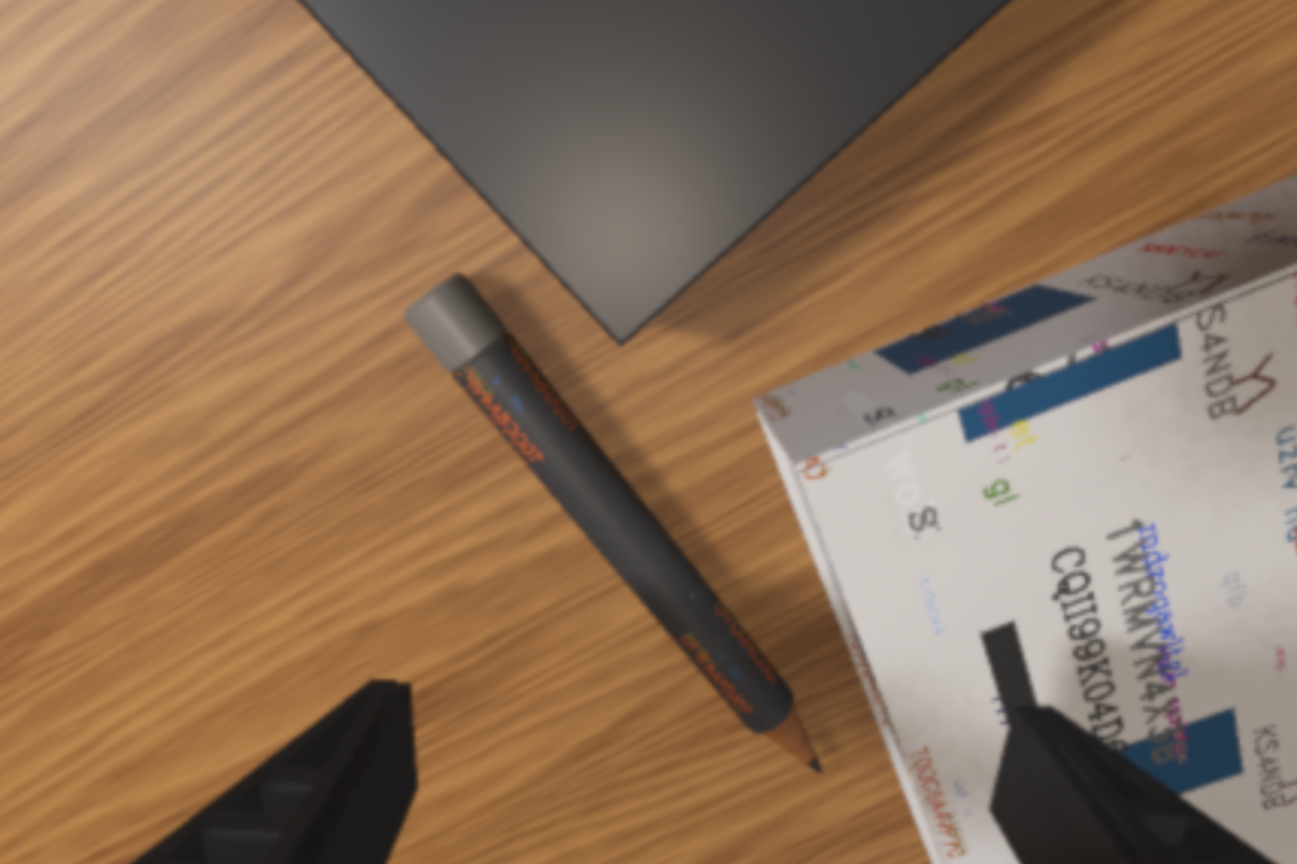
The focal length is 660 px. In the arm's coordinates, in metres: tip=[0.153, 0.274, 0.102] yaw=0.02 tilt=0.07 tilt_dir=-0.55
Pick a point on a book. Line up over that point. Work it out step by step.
Book: pixel (1195, 535)
Going straight down, the gripper lands at: (679, 571)
Gap right in the image: about 0.078 m
Gap up in the image: about 0.021 m
Image right, in the arm's axes = (cos(yaw), sin(yaw)) = (cos(0.02), sin(0.02)) = (1.000, 0.020)
Image up, in the arm's axes = (-sin(yaw), cos(yaw)) = (-0.020, 1.000)
Move = gap right * image right + gap up * image up = 0.078 * (1.000, 0.020) + 0.021 * (-0.020, 1.000) = (0.078, 0.023) m
Target = tip + move = (0.153, 0.274) + (0.078, 0.023) = (0.231, 0.297) m
Length of the move = sqrt(0.078^2 + 0.023^2) = 0.081 m
Already lined up (within 0.02 m)? 0.081 >= 0.02, so no
